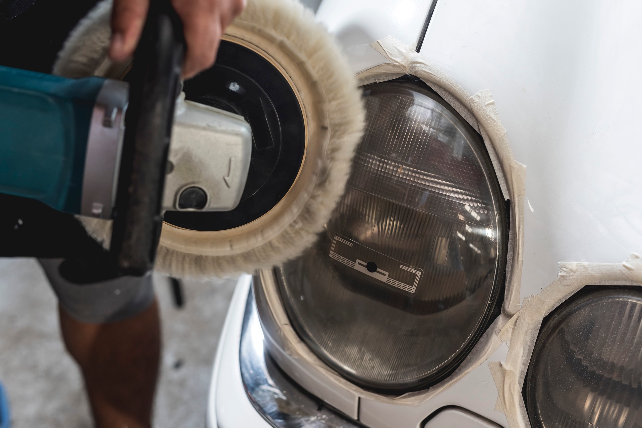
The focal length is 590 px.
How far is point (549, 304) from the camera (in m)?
0.39
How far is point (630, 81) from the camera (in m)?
0.38
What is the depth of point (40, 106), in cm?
37.4
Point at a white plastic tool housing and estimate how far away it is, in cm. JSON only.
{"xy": [208, 156], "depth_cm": 38.1}
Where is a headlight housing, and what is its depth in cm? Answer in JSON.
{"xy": [405, 247], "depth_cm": 42.3}
